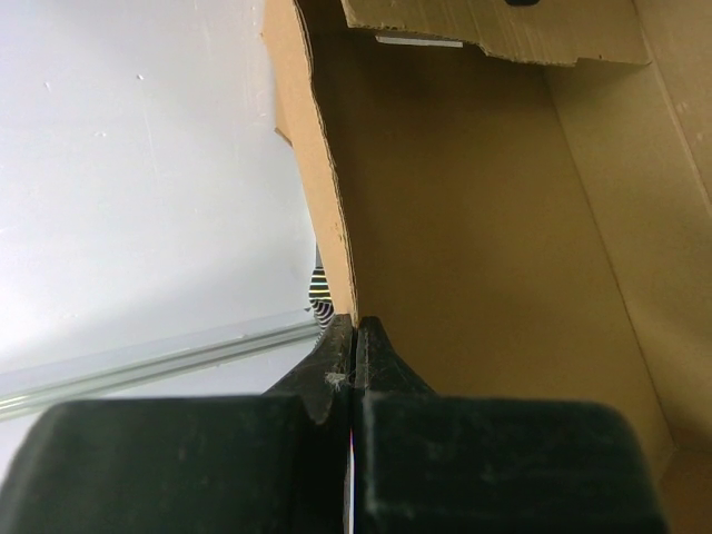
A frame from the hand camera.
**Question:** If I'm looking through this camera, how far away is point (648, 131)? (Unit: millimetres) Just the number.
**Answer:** 212

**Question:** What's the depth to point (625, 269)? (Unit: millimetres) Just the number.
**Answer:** 240

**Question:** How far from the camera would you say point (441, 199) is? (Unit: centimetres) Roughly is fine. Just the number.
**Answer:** 19

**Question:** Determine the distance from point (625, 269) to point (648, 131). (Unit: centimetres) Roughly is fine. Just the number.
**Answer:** 7

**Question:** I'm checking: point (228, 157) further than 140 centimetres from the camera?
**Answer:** No

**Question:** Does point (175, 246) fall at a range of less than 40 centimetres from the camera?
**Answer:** No

